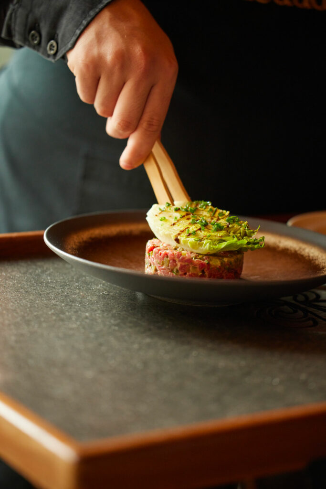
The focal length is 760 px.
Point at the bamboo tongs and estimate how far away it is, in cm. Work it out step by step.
Pixel: (164, 176)
Opposite edges: (153, 146), (174, 200)
Size in the image = √((174 − 153)² + (200 − 146)²) = 58 px
Actual size ≈ 5.8 cm
Depth = focal length × actual size ÷ size in the image = 760 × 5.8 ÷ 58 = 76.0 cm
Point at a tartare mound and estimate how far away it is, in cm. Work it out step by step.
Pixel: (190, 262)
Opposite edges: (145, 258), (241, 267)
Size in the image = √((241 − 145)² + (267 − 258)²) = 96 px
Actual size ≈ 8.1 cm
Depth = focal length × actual size ÷ size in the image = 760 × 8.1 ÷ 96 = 64.1 cm
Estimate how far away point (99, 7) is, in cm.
73.9
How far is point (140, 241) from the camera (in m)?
0.768
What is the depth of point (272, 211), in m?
0.964
